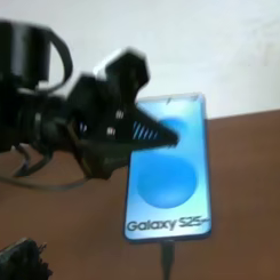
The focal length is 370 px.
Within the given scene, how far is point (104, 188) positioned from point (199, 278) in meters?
0.28

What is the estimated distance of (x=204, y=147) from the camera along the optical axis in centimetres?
34.3

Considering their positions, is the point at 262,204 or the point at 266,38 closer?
the point at 262,204

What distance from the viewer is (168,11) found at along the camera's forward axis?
0.66 m

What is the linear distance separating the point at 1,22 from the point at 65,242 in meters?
0.42

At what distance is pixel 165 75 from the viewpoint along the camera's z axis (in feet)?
2.46

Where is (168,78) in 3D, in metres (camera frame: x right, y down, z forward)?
(0.060, -0.125, 0.749)

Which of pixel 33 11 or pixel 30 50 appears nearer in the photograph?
pixel 30 50

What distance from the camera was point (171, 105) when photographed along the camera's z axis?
0.39 m

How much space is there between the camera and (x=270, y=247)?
1.712ft

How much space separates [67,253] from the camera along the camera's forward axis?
2.155 feet

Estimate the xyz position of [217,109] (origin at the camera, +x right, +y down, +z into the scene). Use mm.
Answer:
(167, -66, 776)

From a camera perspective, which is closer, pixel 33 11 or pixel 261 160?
pixel 261 160

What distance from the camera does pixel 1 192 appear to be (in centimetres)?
84.3

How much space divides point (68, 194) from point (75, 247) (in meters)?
0.13

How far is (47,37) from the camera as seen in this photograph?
40.1 centimetres

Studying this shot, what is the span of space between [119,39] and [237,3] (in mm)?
231
